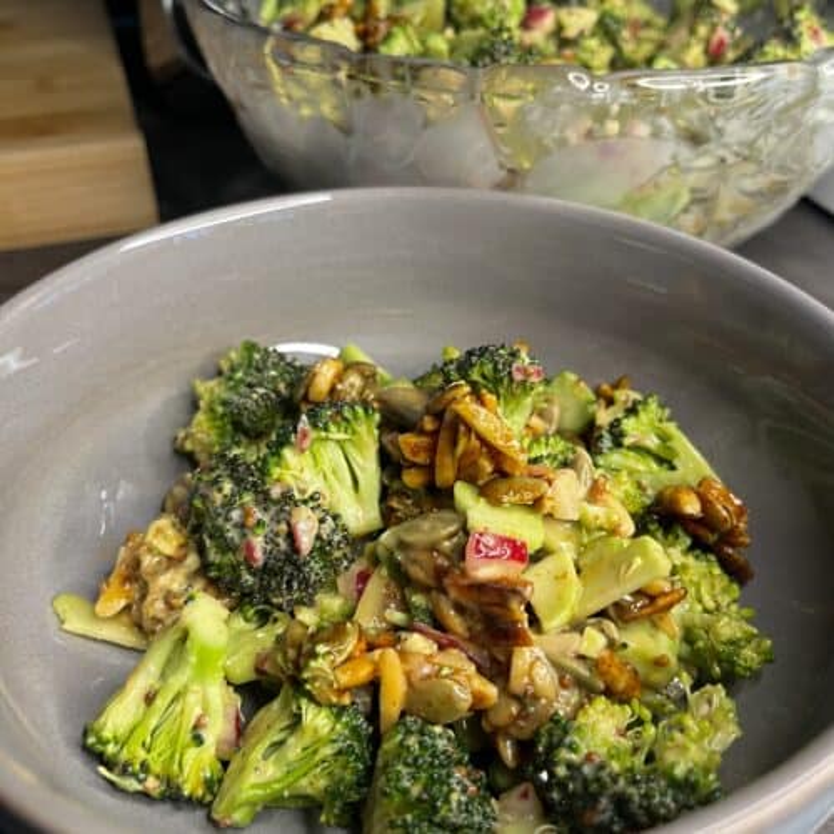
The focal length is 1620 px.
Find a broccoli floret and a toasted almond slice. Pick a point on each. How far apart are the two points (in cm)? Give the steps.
Broccoli floret: at (170, 711), depth ≈ 31.9 cm
Toasted almond slice: at (391, 688), depth ≈ 30.7 cm
Gap in the image plane ≈ 4.4 cm
Depth gap = 31.9 - 30.7 = 1.2 cm
Distance = sqrt(gap in the image plane^2 + depth gap^2) = sqrt(4.4^2 + 1.2^2) = 4.6 cm
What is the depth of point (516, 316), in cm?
40.6
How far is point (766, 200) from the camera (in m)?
0.451
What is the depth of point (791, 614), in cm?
34.4
